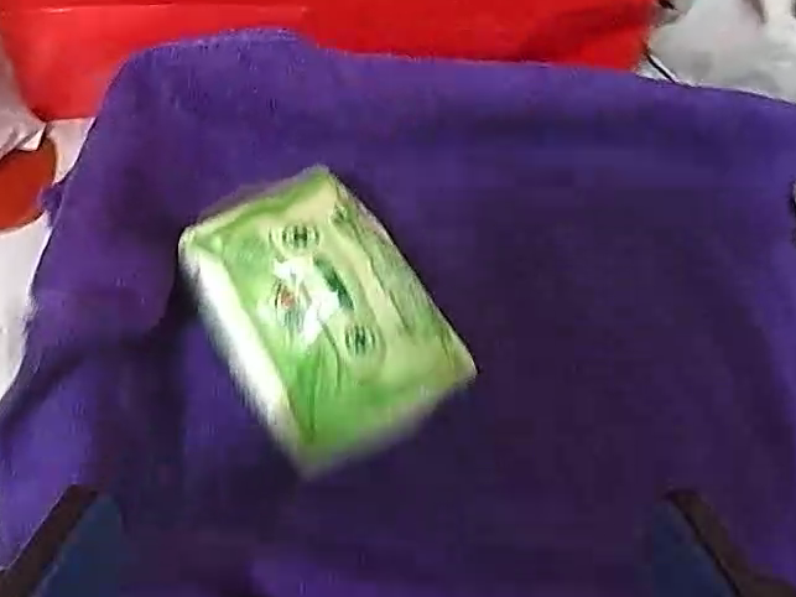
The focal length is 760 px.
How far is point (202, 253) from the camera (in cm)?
20.3
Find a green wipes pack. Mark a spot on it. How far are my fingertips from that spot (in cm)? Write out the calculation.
Where the fingertips would meet: pixel (382, 492), depth: about 13.1 cm
Green wipes pack: pixel (337, 348), depth: about 19.4 cm
Forward = object depth - fingertip depth = 19.4 - 13.1 = 6.3 cm
Right of the fingertips: about -1.2 cm
Down from the fingertips: about -2.1 cm
Straight-line distance = sqrt(forward^2 + right^2 + down^2) = sqrt(6.3^2 + (-1.2)^2 + (-2.1)^2) = 6.7 cm
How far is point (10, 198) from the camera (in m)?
0.236
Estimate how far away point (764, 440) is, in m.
0.225
